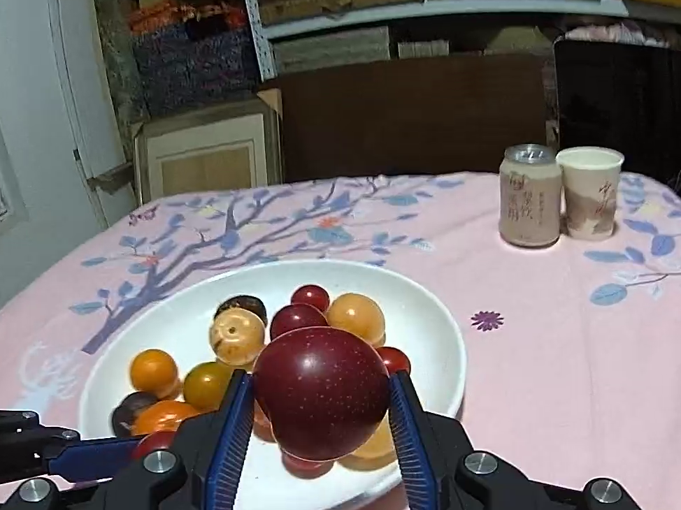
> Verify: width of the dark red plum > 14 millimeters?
Yep
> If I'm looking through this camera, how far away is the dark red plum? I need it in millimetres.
106 millimeters
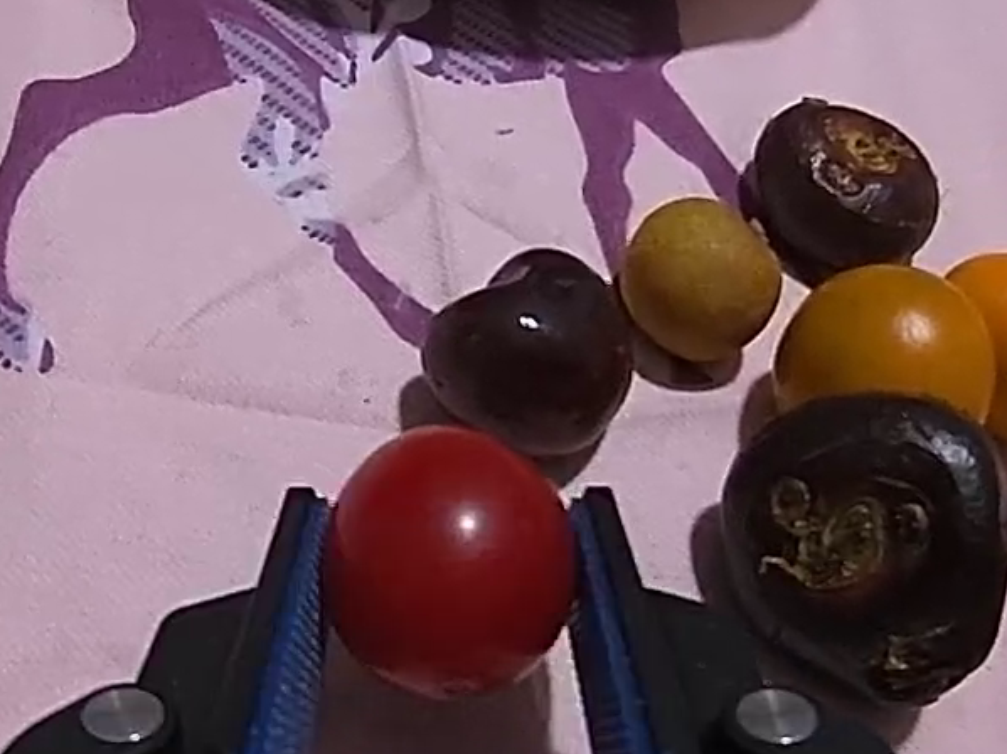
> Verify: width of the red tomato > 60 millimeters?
Nope
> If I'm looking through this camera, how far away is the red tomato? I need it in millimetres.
103 millimeters
